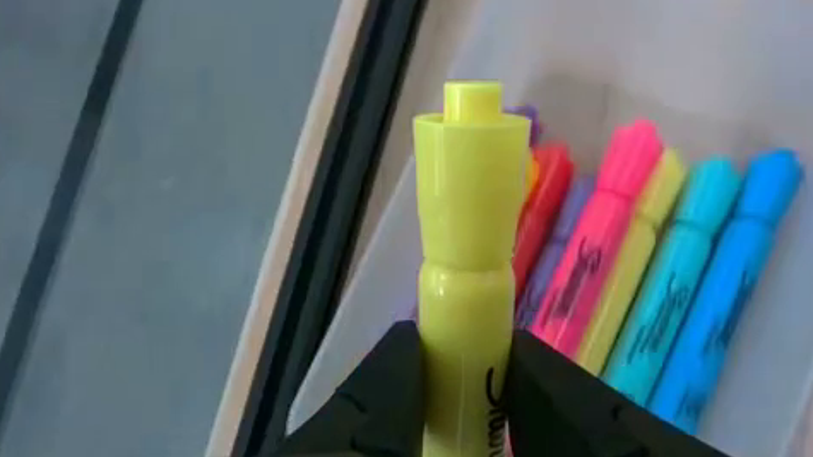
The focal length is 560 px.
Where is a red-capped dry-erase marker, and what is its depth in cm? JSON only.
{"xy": [630, 158], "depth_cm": 20.3}
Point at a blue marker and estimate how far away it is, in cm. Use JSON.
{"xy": [776, 173], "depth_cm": 19.7}
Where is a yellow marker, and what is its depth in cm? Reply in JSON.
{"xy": [471, 139], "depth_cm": 8.2}
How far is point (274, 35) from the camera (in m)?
1.308
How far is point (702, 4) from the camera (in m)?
0.240
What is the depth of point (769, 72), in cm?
22.5
